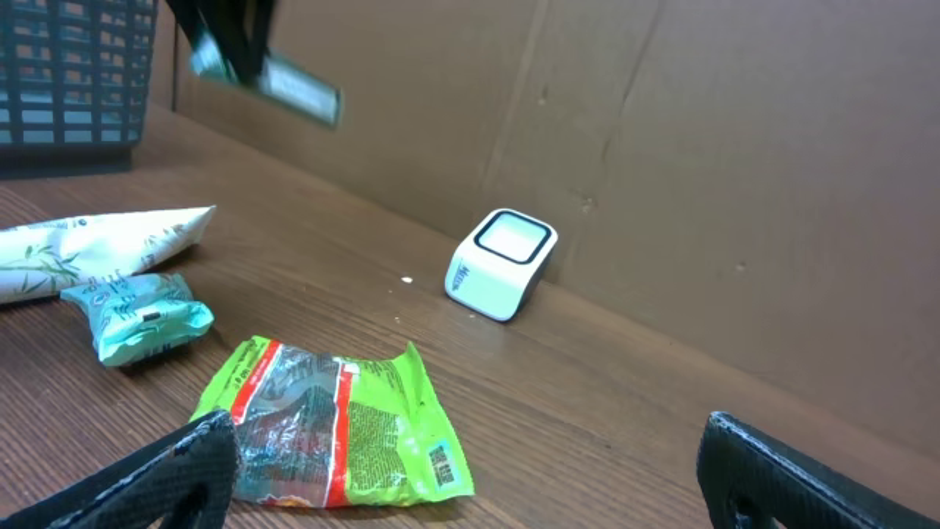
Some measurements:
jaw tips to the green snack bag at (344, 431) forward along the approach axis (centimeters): 14.9
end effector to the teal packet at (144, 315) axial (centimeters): 19.4
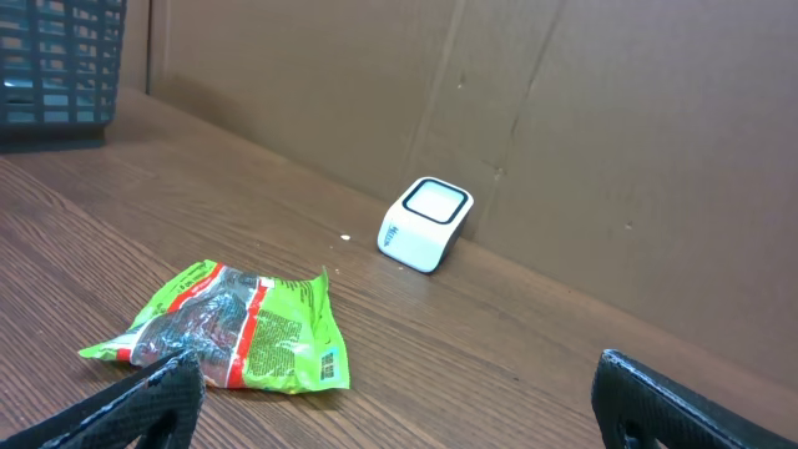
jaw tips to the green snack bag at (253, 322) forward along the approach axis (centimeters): 18.2
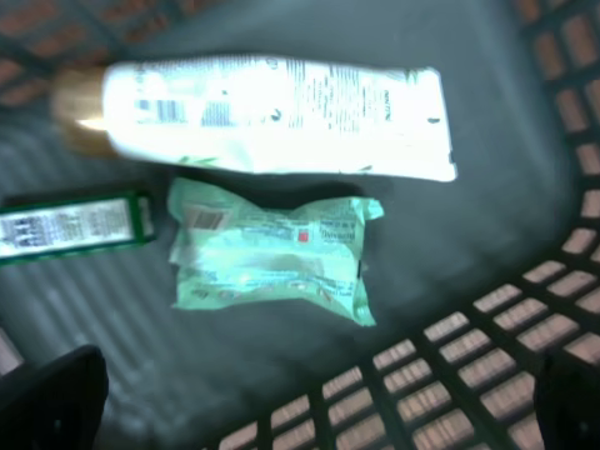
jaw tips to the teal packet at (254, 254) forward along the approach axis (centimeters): 12.2
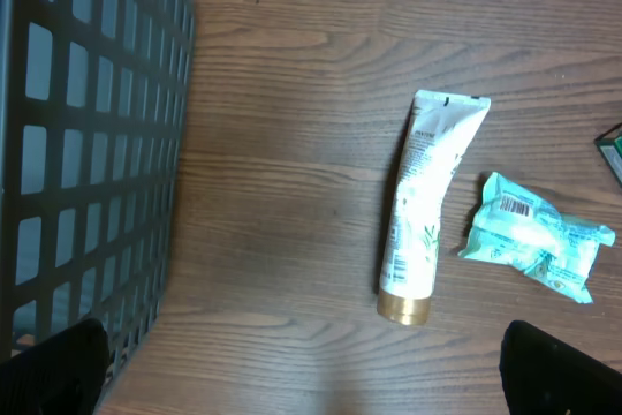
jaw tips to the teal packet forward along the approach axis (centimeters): 20.8
